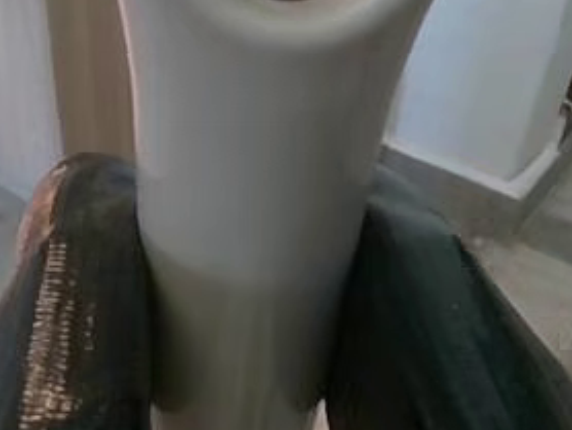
Straight-line distance, pixel <319, 38> to pixel <186, 229>? Use centimetres.
=> Around 2.1 cm, point to point.
What's the depth of pixel <319, 38> in this frame? Use centimetres.
=> I'd say 6.0 cm.
Now determine: pixel <186, 229> or pixel <46, 105>, which is farther from the camera?
=> Pixel <46, 105> is the more distant one.
Check whether the distance from the camera to pixel <140, 93> is below 4.4 cm.
=> no
Is pixel <361, 284> nearer than 3 cm to the camera or not?
=> no
the depth at pixel <130, 5>? Use centimetres.
=> The depth is 6.3 cm.
